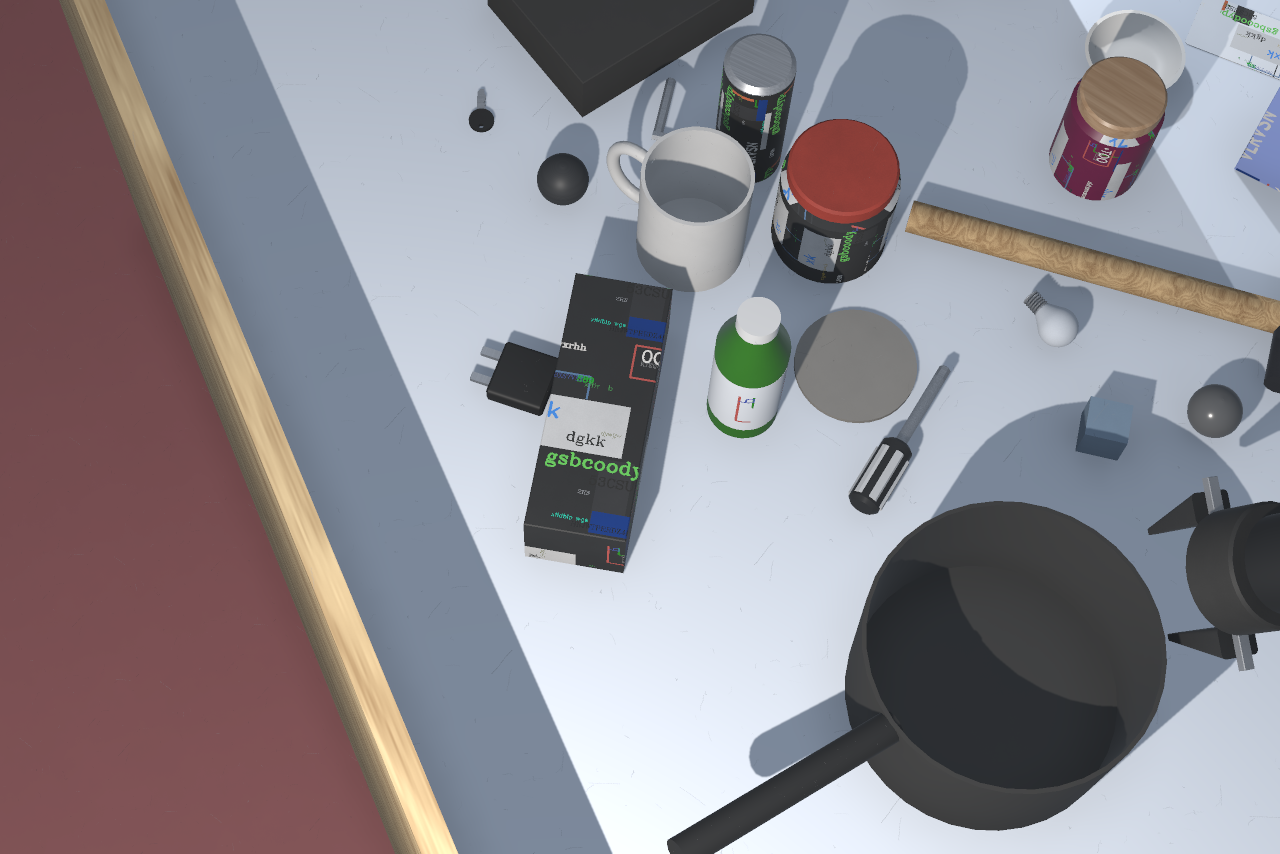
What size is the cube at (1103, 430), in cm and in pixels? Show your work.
Physical size ≈ 4.1 cm
Edge pixels: (1098, 455), (1110, 400)
Apparent size = √((1110 − 1098)² + (455 − 400)²) = 56 px
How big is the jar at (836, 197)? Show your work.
Physical size ≈ 12.6 cm
Edge pixels: (820, 282), (852, 120)
Apparent size = √((852 − 820)² + (282 − 120)²) = 165 px
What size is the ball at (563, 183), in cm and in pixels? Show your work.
Physical size ≈ 3.8 cm
Edge pixels: (563, 153), (563, 204)
Apparent size = 204 − 153 = 51 px
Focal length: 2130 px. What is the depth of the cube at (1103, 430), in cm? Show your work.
Distance from the camera = focal length × physical size ÷ apparent size = 2130 × 4.1 ÷ 56 = 155.9 cm
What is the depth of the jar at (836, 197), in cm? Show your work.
Distance from the camera = focal length × physical size ÷ apparent size = 2130 × 12.6 ÷ 165 = 162.7 cm
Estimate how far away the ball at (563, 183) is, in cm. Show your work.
Distance from the camera = focal length × physical size ÷ apparent size = 2130 × 3.8 ÷ 51 = 158.7 cm
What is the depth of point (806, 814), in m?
1.46
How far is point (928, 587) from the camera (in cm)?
152.3
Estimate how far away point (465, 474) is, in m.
1.55
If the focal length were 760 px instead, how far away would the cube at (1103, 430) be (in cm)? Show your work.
Distance from the camera = focal length × physical size ÷ apparent size = 760 × 4.1 ÷ 56 = 55.6 cm
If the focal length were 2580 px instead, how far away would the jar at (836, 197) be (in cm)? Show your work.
Distance from the camera = focal length × physical size ÷ apparent size = 2580 × 12.6 ÷ 165 = 197.0 cm
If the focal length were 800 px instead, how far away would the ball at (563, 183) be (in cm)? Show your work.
Distance from the camera = focal length × physical size ÷ apparent size = 800 × 3.8 ÷ 51 = 59.6 cm
